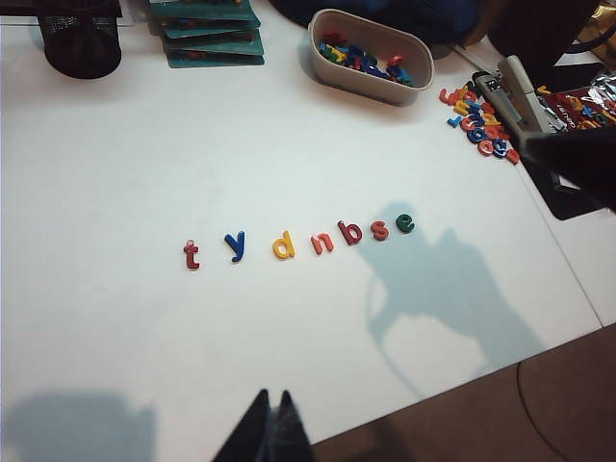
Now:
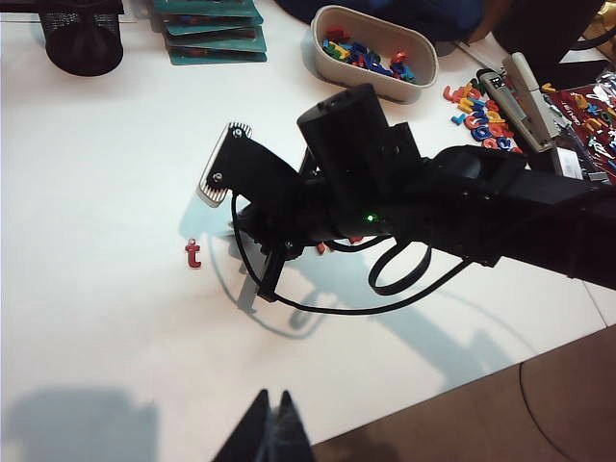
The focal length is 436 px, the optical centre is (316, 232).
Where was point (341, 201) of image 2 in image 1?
moved
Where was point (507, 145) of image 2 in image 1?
[503, 147]
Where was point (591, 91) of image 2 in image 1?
[586, 94]
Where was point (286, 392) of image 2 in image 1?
[286, 392]
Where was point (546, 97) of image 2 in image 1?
[541, 100]
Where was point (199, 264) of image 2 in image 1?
[198, 265]
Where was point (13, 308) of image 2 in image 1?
[13, 310]
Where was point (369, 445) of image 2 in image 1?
[367, 447]
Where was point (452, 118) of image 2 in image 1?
[449, 121]
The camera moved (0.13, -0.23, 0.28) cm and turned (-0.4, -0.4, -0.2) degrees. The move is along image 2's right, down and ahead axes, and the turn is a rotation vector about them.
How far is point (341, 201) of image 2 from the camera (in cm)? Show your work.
Same point in image 1: it moved, so can't triangulate
Depth ≈ 32.9 cm
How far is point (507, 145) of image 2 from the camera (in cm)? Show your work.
Same point in image 1: (503, 147)
Lens distortion: small
With the camera's turn undone = (503, 147) rotated by (0.4, 0.4, 0.2) degrees = (507, 144)
Disparity in y = 144 - 145 = -1 px, too small to triangulate
Depth ≈ 68.1 cm
